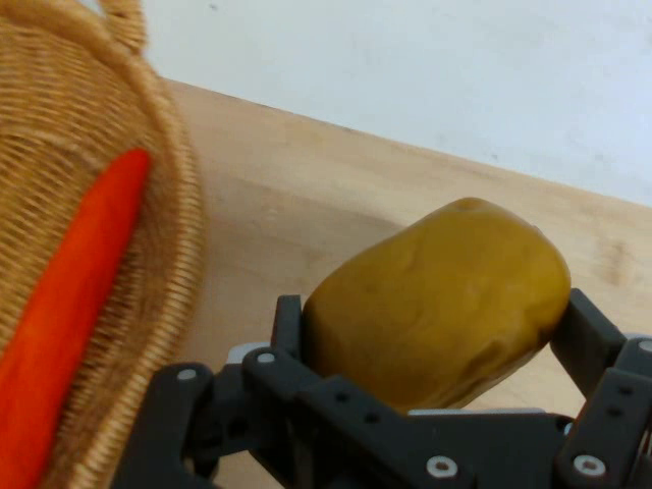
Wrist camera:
Q: Figure out whether the spot at pixel <250, 177> or the red-orange carrot is nearer the camera.
A: The closer one is the red-orange carrot.
Q: From the camera, how far is the yellow-brown potato @ <438, 300>? A rough figure will do.
A: Depth: 158 mm.
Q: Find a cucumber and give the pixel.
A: I can't see the cucumber here.
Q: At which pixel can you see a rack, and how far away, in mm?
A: I don't see a rack.
